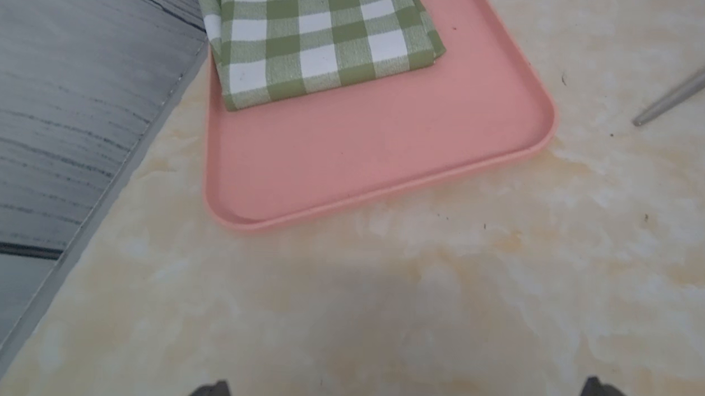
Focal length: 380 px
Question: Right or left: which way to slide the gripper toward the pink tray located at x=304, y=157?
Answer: left

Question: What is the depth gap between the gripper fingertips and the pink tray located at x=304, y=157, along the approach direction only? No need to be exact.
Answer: 16 cm

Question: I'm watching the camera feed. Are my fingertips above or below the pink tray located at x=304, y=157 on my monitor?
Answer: below

